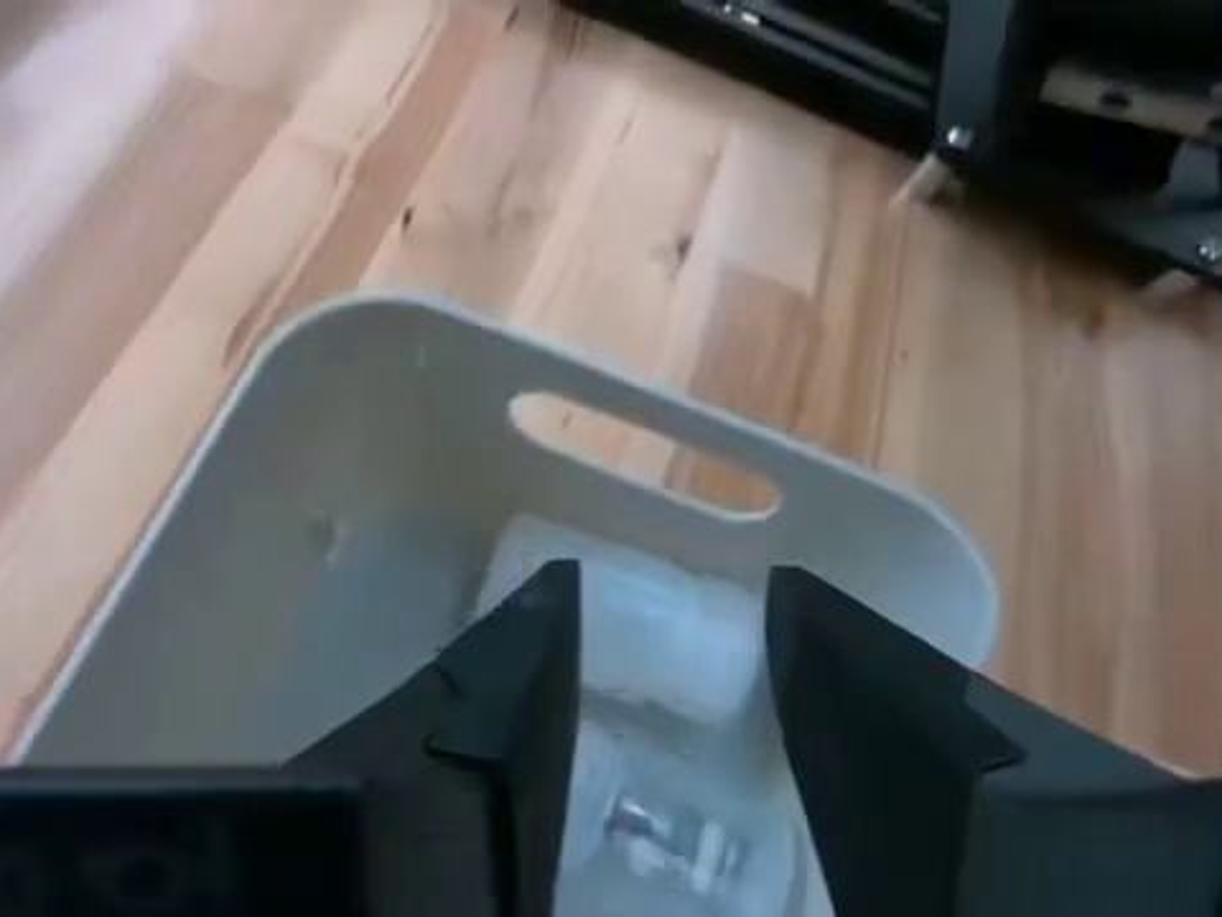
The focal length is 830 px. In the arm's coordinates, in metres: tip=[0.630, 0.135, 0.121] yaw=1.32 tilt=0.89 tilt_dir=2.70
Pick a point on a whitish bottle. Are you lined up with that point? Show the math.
Whitish bottle: pixel (642, 635)
Spot straight below the gripper: (551, 760)
Gap right in the image ≈ 0.015 m
Gap up in the image ≈ 0.022 m
Image right, in the arm's axes = (cos(yaw), sin(yaw)) = (cos(1.32), sin(1.32)) = (0.248, 0.969)
Image up, in the arm's axes = (-sin(yaw), cos(yaw)) = (-0.969, 0.248)
Move = gap right * image right + gap up * image up = 0.015 * (0.248, 0.969) + 0.022 * (-0.969, 0.248) = (-0.018, 0.020) m
Target = tip + move = (0.630, 0.135) + (-0.018, 0.020) = (0.612, 0.155) m
Distance to move = sqrt((-0.018)^2 + 0.020^2) = 0.027 m
Lined up (within 0.02 m)? 0.027 >= 0.02, so no
